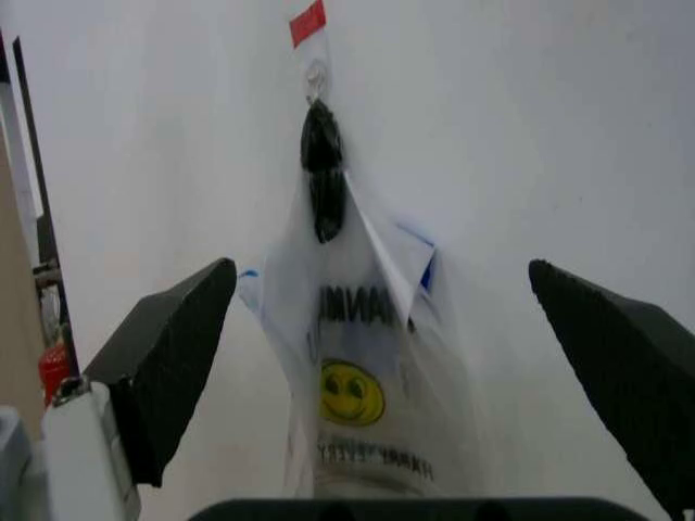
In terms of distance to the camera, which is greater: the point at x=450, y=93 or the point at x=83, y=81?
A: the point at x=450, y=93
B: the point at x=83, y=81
B
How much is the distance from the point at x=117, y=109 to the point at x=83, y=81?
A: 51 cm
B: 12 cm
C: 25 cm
B
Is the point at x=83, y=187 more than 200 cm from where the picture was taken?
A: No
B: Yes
A
